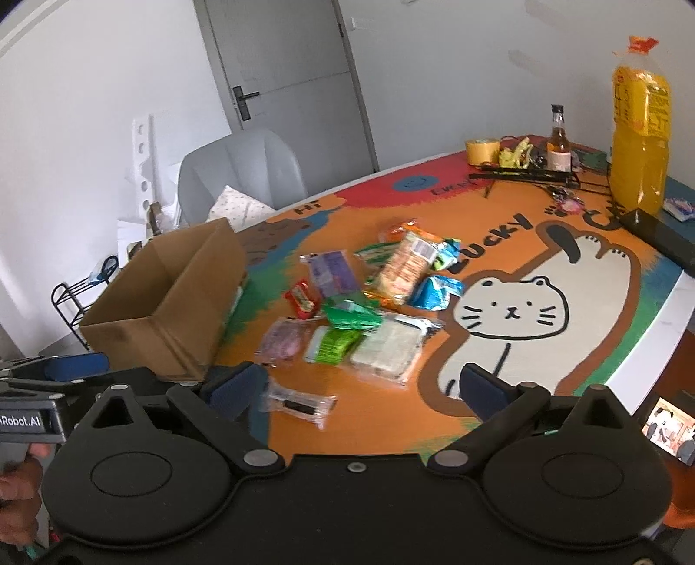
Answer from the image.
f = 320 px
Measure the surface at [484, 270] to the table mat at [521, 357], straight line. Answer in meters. 0.132 meters.
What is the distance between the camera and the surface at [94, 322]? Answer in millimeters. 309 millimeters.
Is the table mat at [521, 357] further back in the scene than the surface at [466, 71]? No.
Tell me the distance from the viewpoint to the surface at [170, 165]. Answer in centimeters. 165.6 centimeters.
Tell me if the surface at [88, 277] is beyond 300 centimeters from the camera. No.
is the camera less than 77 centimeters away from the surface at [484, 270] Yes.
